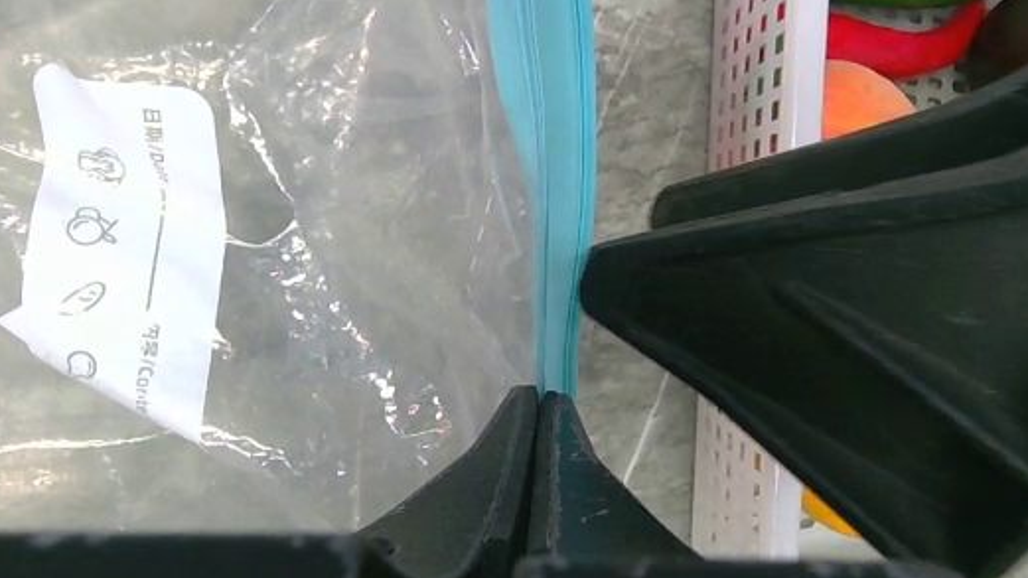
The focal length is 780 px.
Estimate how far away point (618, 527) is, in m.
0.082
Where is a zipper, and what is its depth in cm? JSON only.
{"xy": [549, 77], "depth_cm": 13.8}
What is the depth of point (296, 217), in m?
0.263
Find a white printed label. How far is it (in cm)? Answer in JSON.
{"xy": [123, 241], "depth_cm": 24.3}
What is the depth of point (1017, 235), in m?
0.101
